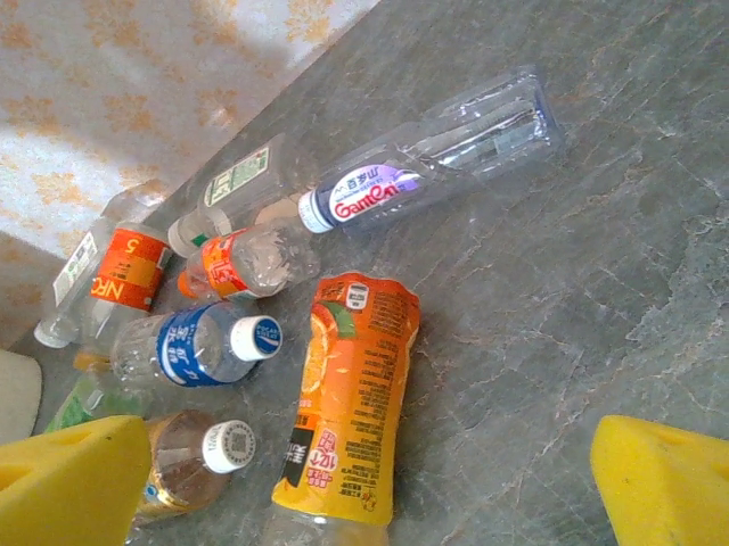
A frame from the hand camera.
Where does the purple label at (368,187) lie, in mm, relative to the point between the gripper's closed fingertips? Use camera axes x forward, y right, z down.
(193, -1, -88)

